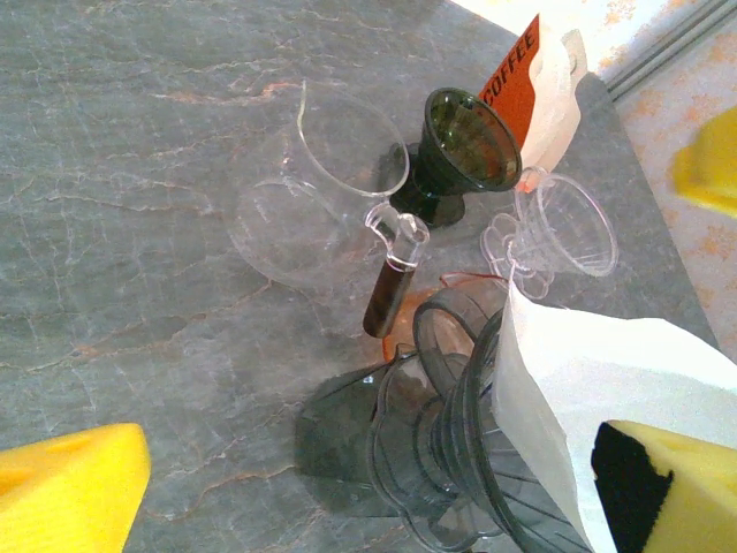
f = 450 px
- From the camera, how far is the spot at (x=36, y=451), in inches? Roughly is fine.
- About 3 in
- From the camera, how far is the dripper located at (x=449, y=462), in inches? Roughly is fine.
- About 7 in
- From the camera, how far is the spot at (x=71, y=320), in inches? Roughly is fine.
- About 10 in
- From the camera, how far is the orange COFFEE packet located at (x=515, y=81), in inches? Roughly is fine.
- About 19 in
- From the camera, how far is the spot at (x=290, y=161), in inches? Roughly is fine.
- About 15 in
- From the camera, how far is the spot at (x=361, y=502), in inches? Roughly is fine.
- About 12 in
